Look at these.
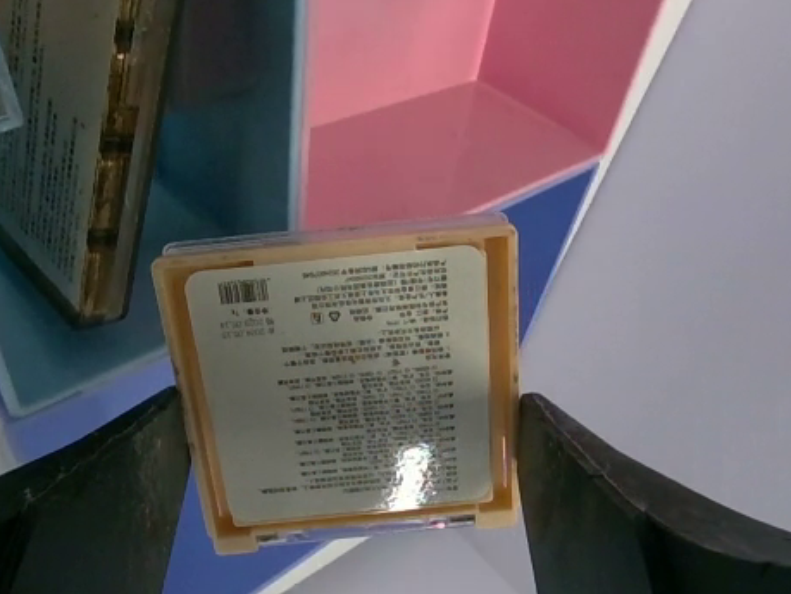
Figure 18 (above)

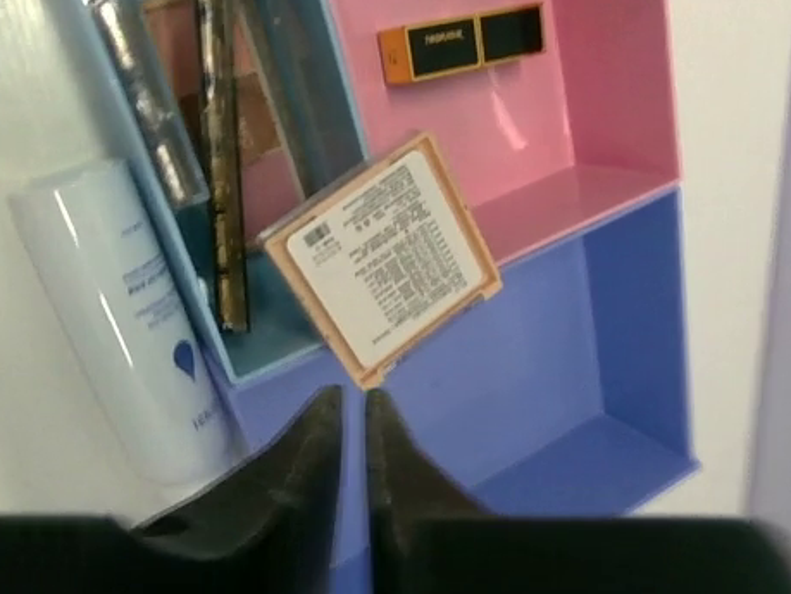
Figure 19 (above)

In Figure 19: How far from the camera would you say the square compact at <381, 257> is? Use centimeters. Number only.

23.8

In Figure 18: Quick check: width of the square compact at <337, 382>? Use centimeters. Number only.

6.8

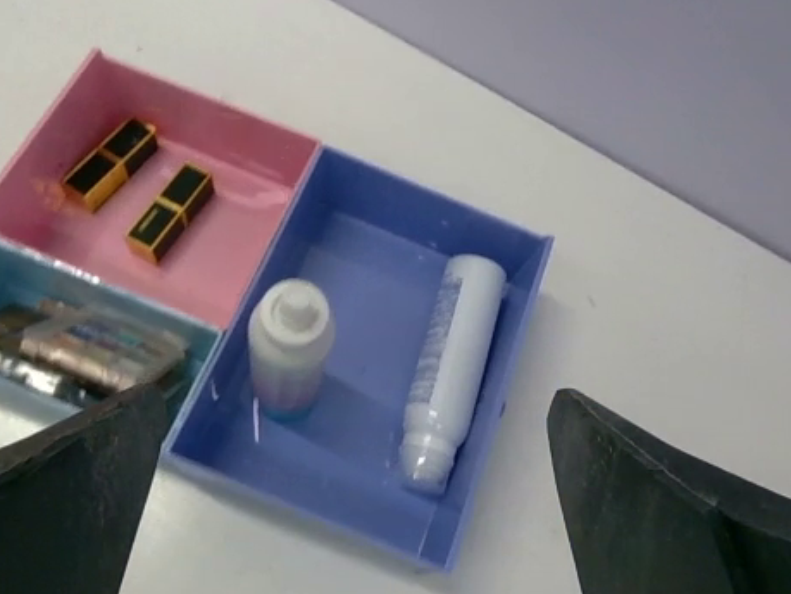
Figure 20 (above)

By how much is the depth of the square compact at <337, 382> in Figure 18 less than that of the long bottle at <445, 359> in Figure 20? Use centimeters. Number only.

29.6

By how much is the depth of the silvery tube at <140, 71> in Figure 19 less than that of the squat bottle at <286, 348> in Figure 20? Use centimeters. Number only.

12.6

